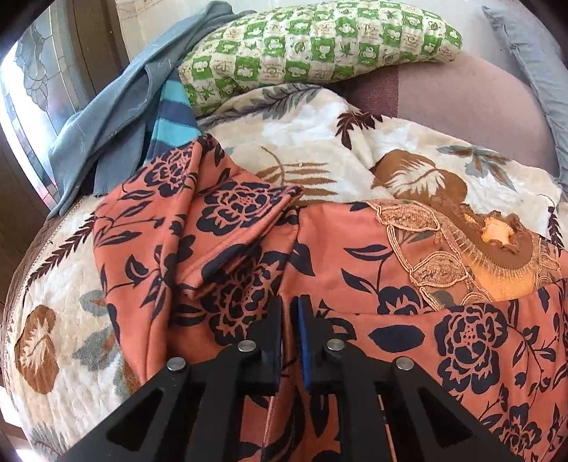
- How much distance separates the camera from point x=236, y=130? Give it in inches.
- About 12 inches.
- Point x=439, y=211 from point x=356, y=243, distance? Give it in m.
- Straight line: 0.10 meters.
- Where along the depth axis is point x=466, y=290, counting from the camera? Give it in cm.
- About 13 centimeters.
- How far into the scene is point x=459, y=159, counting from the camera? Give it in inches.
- I'd say 10 inches.
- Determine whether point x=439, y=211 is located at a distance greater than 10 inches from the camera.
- No
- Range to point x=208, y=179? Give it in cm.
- Its depth is about 20 centimeters.
